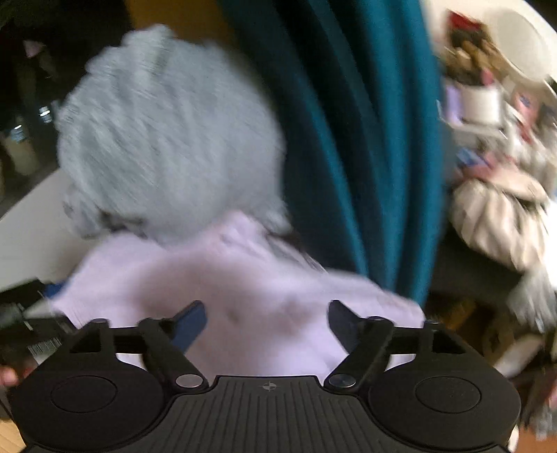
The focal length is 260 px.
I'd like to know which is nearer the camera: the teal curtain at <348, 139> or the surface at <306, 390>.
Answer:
the surface at <306, 390>
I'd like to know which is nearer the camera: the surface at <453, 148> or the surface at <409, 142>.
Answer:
the surface at <409, 142>
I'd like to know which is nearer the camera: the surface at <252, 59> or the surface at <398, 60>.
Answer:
the surface at <398, 60>
